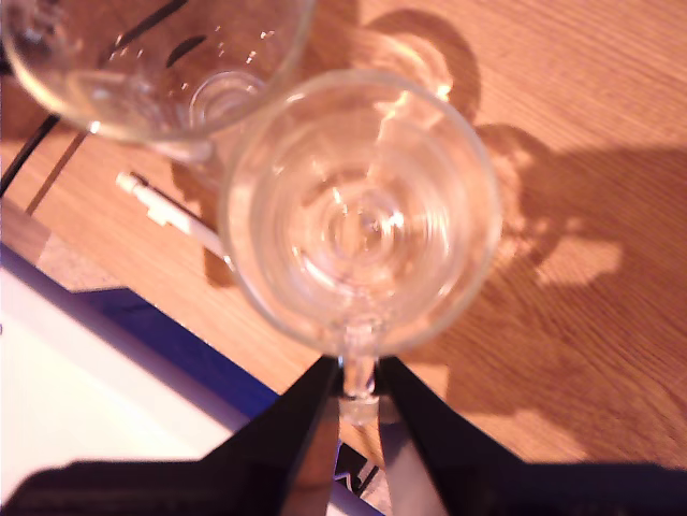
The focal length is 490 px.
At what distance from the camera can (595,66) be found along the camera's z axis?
20.3 centimetres

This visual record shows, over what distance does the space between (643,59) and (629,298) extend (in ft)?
0.323

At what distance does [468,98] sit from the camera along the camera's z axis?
0.694 feet

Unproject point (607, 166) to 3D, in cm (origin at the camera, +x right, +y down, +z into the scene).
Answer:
(10.7, -3.8, 20.5)

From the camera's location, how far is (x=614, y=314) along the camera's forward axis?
0.210 m

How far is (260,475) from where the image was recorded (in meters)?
0.060

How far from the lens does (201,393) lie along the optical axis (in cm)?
24.9

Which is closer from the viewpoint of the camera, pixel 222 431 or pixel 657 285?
pixel 657 285

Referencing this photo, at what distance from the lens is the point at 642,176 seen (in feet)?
0.668

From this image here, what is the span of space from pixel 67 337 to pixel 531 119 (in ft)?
0.813

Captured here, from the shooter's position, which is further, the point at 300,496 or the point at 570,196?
the point at 570,196

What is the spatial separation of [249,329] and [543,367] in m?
0.137

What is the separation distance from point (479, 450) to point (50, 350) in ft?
0.812

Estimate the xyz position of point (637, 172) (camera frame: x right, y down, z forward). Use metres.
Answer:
(0.119, -0.035, 0.204)

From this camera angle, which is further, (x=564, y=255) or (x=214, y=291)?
(x=214, y=291)

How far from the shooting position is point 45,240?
0.252 m

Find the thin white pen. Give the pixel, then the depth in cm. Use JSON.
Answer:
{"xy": [171, 210], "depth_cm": 23.3}

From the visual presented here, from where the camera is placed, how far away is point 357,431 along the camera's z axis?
0.773ft
